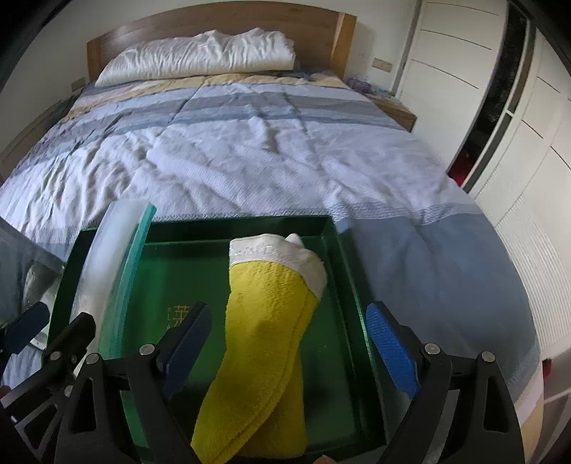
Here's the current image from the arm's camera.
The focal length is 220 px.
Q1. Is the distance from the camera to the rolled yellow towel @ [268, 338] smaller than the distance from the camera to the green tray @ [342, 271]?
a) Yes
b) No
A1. a) Yes

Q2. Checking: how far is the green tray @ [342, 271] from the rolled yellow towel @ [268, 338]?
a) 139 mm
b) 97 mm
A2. b) 97 mm

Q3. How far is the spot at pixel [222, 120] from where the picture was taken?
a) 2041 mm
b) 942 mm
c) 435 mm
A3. c) 435 mm

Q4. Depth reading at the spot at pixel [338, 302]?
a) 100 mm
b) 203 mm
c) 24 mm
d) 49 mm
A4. b) 203 mm

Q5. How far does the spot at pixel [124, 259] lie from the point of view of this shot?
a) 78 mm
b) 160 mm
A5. b) 160 mm

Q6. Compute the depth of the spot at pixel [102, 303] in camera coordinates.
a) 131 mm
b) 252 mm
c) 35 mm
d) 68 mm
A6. a) 131 mm

